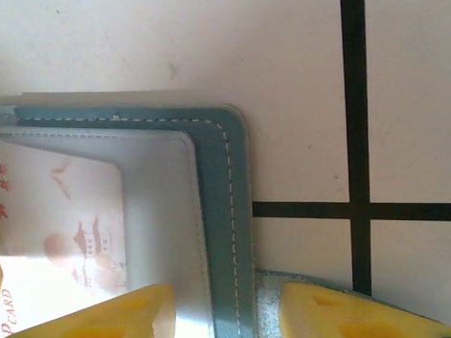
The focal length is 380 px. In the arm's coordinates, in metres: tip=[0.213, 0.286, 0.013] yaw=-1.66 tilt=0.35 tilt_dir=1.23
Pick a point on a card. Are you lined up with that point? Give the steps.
Card: at (46, 209)
Where the gripper would land: (230, 302)
Error right in the picture ≈ -0.048 m
Error up in the picture ≈ 0.020 m
Picture right, in the arm's axes = (cos(yaw), sin(yaw)) = (cos(-1.66), sin(-1.66)) = (-0.089, -0.996)
Picture up, in the arm's axes = (-sin(yaw), cos(yaw)) = (0.996, -0.089)
Move = error right * picture right + error up * picture up = -0.048 * (-0.089, -0.996) + 0.020 * (0.996, -0.089) = (0.024, 0.046) m
New position = tip + move = (0.213, 0.286) + (0.024, 0.046) = (0.237, 0.332) m
Length of the move = sqrt(0.024^2 + 0.046^2) = 0.052 m
Lined up (within 0.02 m)? 0.052 >= 0.02, so no
